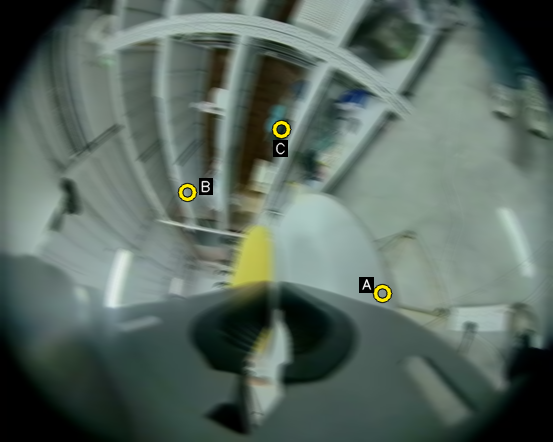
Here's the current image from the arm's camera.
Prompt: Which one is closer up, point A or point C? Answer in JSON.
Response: {"value": "point A"}

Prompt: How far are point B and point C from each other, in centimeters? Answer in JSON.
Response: {"value_cm": 109.1}

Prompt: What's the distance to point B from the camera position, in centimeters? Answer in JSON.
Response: {"value_cm": 118.7}

